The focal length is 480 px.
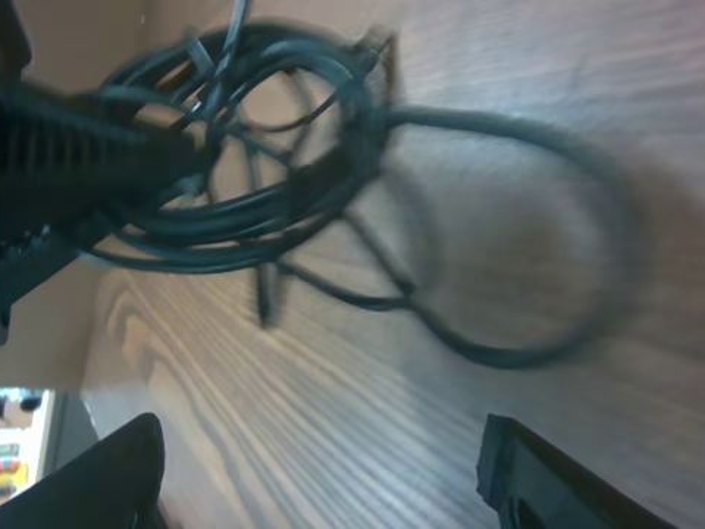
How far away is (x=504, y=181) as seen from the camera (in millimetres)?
191

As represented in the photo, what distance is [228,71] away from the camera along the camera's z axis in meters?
0.17

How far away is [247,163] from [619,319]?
29.0cm

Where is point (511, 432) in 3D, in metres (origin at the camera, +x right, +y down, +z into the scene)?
(0.028, 0.030, 0.085)

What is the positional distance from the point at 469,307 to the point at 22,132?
169 mm

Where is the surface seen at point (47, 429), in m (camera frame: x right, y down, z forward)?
(-1.103, 0.598, 1.656)

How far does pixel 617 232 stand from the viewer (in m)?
0.16

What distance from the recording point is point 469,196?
8.00 inches

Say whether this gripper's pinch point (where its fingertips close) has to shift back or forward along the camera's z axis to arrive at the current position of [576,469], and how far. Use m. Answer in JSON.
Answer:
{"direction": "back", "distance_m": 0.023}

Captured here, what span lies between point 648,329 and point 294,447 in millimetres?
201

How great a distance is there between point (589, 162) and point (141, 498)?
0.537 feet

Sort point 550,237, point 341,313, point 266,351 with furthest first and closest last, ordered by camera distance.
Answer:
point 266,351
point 341,313
point 550,237

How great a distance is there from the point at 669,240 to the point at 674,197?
0.01 m

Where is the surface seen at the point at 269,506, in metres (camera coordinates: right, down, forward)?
(-0.051, 0.149, 0.291)

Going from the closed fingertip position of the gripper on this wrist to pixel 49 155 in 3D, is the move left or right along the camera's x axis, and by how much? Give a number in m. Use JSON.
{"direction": "left", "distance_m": 0.086}

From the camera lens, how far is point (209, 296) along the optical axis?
1.306 ft

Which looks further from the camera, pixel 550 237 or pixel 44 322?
pixel 44 322

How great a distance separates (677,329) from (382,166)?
0.490 feet

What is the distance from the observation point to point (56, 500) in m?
0.06

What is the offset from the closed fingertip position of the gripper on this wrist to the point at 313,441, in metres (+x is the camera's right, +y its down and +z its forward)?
(-0.017, 0.064, 0.170)

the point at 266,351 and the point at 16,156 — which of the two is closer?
the point at 16,156

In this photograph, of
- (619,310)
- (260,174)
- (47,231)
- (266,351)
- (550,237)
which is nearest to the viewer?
(47,231)

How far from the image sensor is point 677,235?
5.66 inches

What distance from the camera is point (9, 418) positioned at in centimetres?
163.1

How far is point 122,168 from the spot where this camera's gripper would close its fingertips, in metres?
0.10

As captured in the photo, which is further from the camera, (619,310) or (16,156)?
(619,310)

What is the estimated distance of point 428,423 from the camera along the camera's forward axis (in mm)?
205
